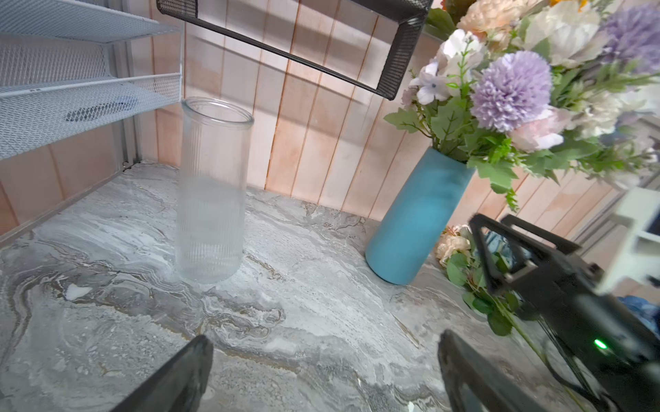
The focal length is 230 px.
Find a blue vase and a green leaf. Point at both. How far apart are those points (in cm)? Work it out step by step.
Blue vase: pixel (413, 224), depth ≈ 35.7 cm
Green leaf: pixel (500, 325), depth ≈ 40.5 cm
Offset across the image ≈ 24.1 cm
Depth offset = 40.5 - 35.7 = 4.8 cm
Straight-line distance = √(offset across the image² + depth offset²) = √(24.1² + 4.8²) = 24.6 cm
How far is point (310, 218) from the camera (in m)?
0.493
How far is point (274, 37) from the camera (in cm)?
42.9
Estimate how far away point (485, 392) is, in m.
0.067
